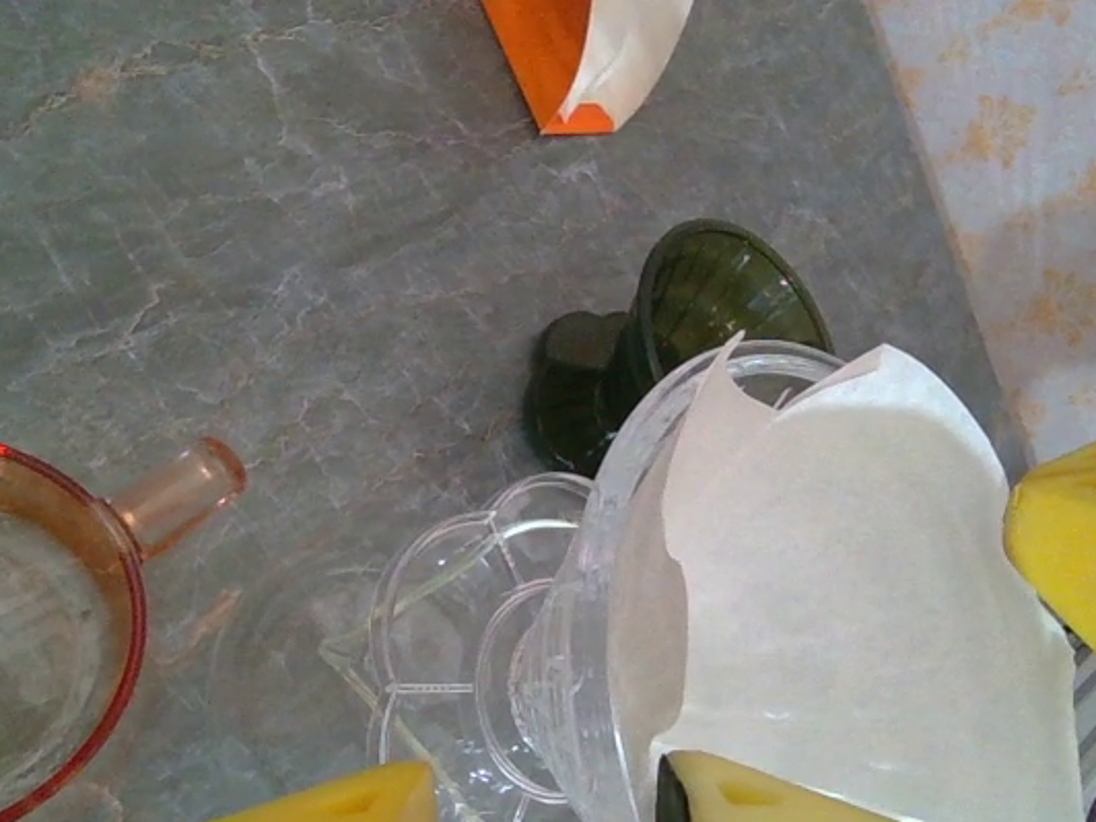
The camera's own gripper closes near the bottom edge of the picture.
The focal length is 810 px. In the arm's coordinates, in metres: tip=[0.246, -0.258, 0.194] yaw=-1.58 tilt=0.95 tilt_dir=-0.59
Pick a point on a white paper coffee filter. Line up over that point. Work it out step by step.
White paper coffee filter: at (855, 598)
Spot straight below the gripper: (177, 766)
Offset right in the picture ~ 0.074 m
Offset up in the picture ~ 0.031 m
Picture right, in the arm's axes = (cos(yaw), sin(yaw)) = (cos(-1.58), sin(-1.58)) = (-0.009, -1.000)
Picture up, in the arm's axes = (-sin(yaw), cos(yaw)) = (1.000, -0.009)
Move = offset right * picture right + offset up * picture up = 0.074 * (-0.009, -1.000) + 0.031 * (1.000, -0.009) = (0.030, -0.074) m
Target = tip + move = (0.246, -0.258) + (0.030, -0.074) = (0.276, -0.332) m
Distance to move = sqrt(0.030**2 + (-0.074)**2) = 0.080 m
Lined up already (within 0.02 m)? 0.080 >= 0.02, so no
